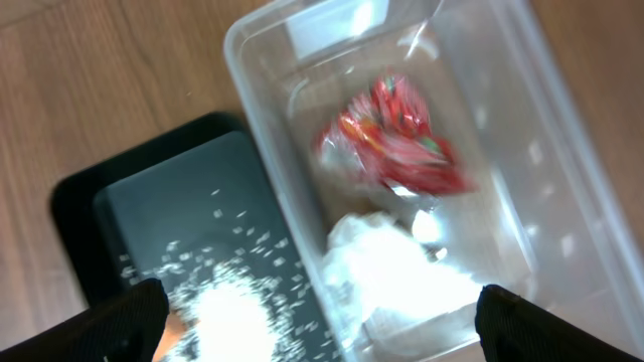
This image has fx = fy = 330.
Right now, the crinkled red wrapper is 181 mm from the gripper tips.
